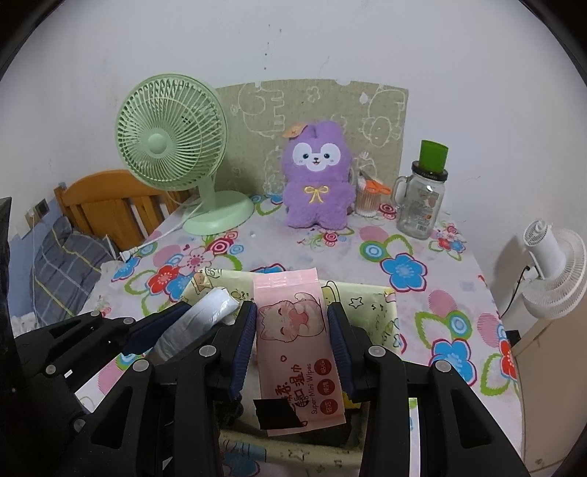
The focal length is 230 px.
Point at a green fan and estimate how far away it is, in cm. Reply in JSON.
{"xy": [172, 131], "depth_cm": 26.8}
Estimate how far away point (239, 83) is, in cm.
38.9
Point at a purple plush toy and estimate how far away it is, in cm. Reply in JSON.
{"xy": [318, 194], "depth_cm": 39.6}
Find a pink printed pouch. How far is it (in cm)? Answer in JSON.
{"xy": [296, 365], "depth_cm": 10.3}
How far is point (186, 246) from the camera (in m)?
0.412
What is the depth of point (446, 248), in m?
0.371
